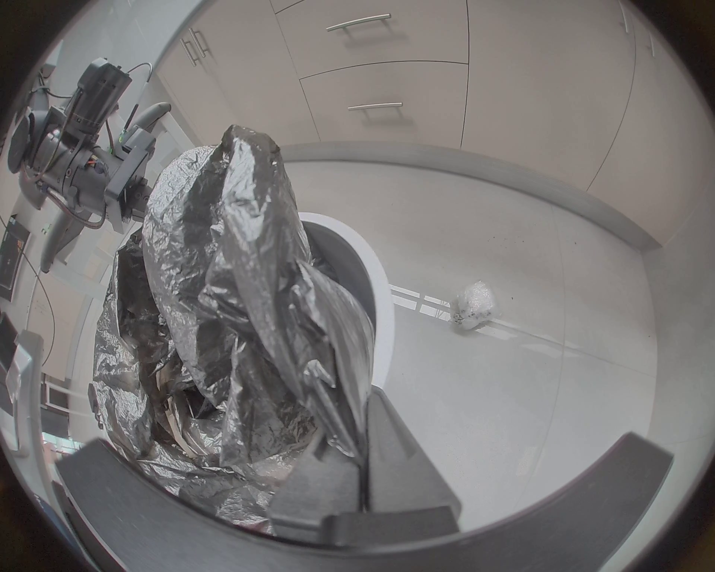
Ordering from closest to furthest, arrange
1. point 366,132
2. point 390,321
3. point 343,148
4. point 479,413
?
point 390,321 → point 479,413 → point 366,132 → point 343,148

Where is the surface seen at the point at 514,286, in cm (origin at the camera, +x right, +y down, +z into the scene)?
(33.2, 0.2, 34.1)

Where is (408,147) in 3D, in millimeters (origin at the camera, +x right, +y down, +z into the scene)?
(150, -414, 490)

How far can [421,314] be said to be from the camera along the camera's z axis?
0.360 metres

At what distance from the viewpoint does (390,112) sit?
397 mm

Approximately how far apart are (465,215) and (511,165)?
0.203m

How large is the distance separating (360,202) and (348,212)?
0.053m

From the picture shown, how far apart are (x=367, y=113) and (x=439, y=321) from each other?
0.565m

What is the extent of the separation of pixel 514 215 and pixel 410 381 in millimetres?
503

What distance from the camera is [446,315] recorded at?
1.144ft

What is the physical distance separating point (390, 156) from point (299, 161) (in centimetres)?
42.2

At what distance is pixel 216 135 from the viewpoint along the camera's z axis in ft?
2.135

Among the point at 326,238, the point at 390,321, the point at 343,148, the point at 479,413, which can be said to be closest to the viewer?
the point at 390,321

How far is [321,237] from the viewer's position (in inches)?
6.82

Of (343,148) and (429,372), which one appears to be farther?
(343,148)

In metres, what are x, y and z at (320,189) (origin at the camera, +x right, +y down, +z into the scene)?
(-0.129, -0.325, 0.605)

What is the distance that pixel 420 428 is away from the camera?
27.2cm

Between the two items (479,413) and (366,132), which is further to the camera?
(366,132)

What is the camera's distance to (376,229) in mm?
475

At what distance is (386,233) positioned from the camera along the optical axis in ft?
1.518

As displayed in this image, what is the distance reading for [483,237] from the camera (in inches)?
15.96

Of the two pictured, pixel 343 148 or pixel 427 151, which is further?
pixel 343 148

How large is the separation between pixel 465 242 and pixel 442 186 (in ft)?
0.723
